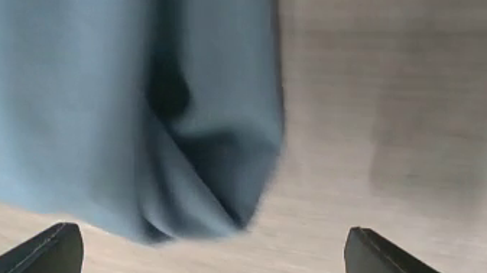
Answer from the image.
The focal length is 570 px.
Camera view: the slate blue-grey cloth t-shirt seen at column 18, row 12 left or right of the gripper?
left
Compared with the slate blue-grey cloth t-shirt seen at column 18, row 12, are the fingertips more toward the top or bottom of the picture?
bottom
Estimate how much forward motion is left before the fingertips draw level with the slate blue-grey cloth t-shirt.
4.9 cm
